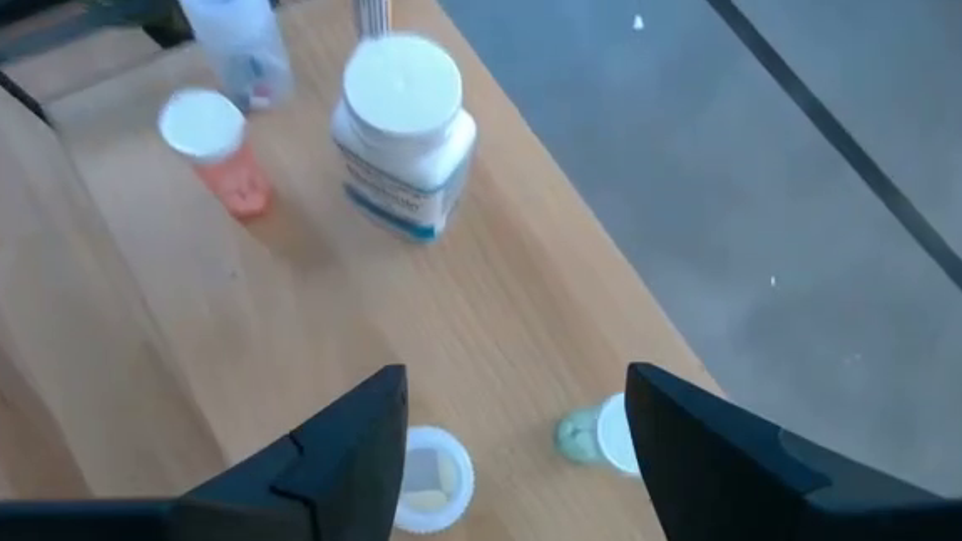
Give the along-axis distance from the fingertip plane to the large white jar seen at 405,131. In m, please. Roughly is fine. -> 0.09 metres
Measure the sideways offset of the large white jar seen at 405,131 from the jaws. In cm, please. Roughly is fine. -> 3 centimetres to the left
